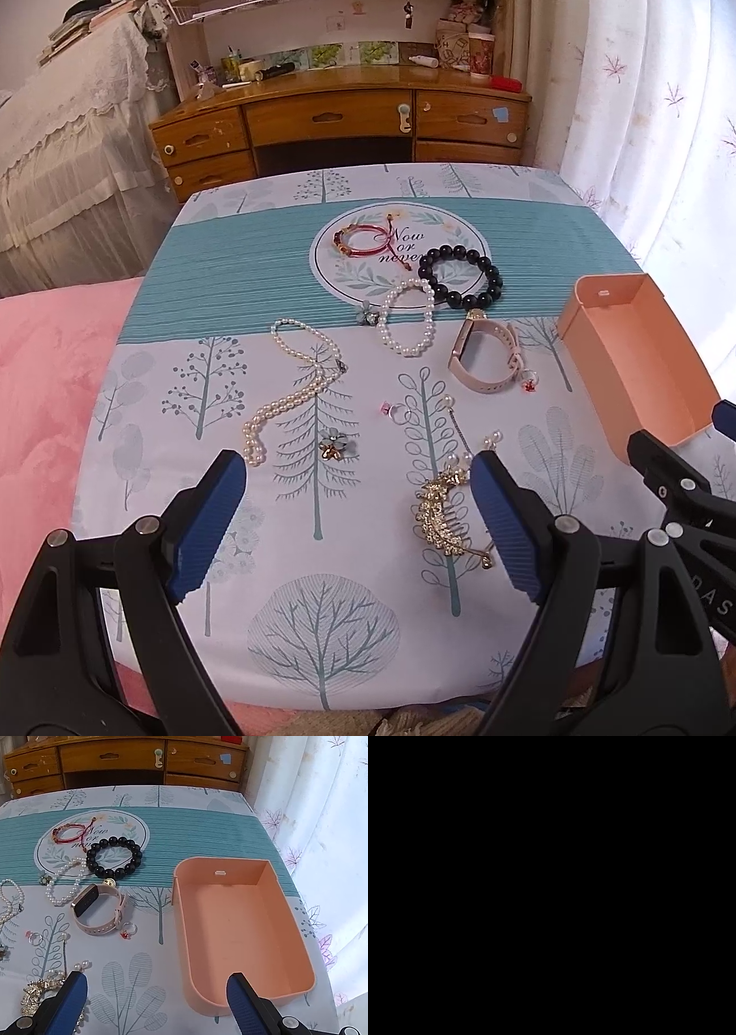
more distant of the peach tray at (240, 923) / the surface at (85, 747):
The surface at (85, 747)
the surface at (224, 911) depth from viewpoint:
289 mm
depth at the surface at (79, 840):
364 mm
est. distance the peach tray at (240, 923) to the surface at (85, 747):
1016 mm
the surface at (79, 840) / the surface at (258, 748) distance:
760 mm
